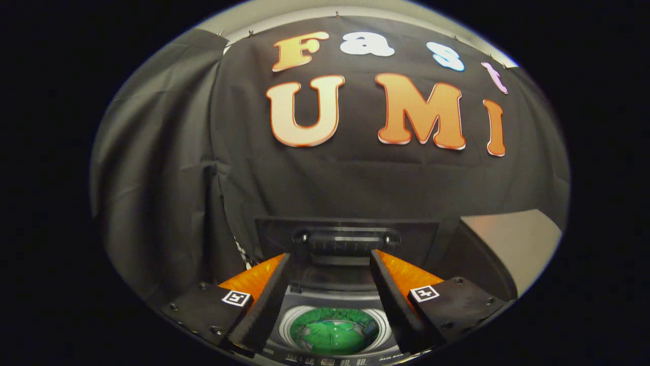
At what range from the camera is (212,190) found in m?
0.60

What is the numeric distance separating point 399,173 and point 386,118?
0.23 m

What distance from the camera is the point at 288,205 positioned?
660 mm

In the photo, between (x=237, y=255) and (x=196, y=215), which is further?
(x=237, y=255)

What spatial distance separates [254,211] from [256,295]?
69.2 cm

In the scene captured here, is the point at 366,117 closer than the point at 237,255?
Yes

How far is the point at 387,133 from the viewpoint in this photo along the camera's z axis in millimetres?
521

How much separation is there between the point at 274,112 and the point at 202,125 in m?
0.36

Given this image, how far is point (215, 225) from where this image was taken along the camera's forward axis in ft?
2.00

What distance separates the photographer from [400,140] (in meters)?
0.52

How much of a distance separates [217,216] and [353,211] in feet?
2.05

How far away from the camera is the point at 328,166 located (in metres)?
0.59

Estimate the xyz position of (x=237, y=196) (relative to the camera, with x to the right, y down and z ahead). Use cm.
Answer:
(-42.5, 5.9, 67.3)

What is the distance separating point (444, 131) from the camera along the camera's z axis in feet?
1.57

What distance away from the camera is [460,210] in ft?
1.74

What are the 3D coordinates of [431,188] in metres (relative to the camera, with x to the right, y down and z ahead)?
(0.394, 0.011, 0.542)

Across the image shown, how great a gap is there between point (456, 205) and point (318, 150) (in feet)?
2.06

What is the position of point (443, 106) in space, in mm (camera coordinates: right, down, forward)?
(443, -355, 444)

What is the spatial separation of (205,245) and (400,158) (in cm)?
92.0

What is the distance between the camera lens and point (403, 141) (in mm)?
519
